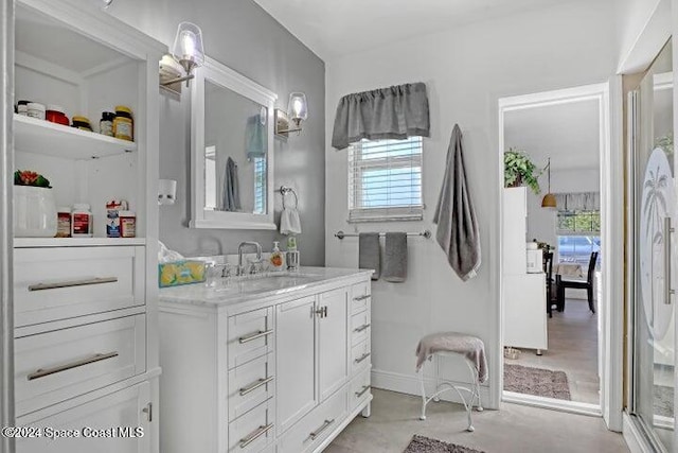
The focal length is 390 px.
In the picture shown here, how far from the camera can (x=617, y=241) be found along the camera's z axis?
2.38 m

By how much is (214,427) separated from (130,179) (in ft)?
2.92

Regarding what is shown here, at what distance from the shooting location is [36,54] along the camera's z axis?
124 cm

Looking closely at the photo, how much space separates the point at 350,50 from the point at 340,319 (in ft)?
7.25

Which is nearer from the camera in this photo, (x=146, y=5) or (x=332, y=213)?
(x=146, y=5)

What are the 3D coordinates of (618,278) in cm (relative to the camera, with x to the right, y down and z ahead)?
(171, 32, 237)

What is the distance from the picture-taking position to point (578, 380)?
3180mm

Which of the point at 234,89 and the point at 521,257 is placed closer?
the point at 234,89

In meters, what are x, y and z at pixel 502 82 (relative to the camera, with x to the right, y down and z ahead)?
(1.15, -1.02, 2.73)

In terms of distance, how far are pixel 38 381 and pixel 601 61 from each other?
3.19 metres

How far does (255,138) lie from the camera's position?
248 centimetres

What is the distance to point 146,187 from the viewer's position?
1287mm

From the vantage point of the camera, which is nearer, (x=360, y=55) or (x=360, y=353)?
(x=360, y=353)

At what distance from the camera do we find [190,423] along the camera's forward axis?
1.40 meters

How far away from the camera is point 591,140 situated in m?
5.63

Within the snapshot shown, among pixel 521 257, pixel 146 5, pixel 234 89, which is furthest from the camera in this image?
pixel 521 257

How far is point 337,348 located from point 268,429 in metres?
0.64

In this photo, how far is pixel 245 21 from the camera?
2447 mm

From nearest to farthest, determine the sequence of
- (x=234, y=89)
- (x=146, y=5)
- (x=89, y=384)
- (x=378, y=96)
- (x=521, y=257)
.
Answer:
1. (x=89, y=384)
2. (x=146, y=5)
3. (x=234, y=89)
4. (x=378, y=96)
5. (x=521, y=257)

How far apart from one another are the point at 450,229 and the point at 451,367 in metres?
1.02

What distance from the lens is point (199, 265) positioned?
1.82 meters

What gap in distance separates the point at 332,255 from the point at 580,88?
7.01ft

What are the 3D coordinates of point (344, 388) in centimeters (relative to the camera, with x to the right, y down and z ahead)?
(3, 93, 223)
